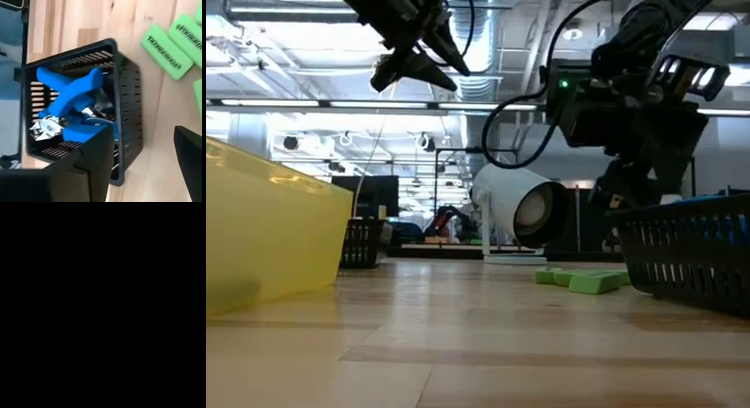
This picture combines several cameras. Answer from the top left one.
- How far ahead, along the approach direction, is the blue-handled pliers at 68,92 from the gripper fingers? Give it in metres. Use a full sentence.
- Measured along the approach axis, the fingertips are short of the blue-handled pliers at 68,92 by 0.058m.
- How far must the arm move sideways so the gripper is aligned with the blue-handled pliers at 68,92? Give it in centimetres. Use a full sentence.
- To line the gripper up with the blue-handled pliers at 68,92, it needs to move 6.3cm to the left.
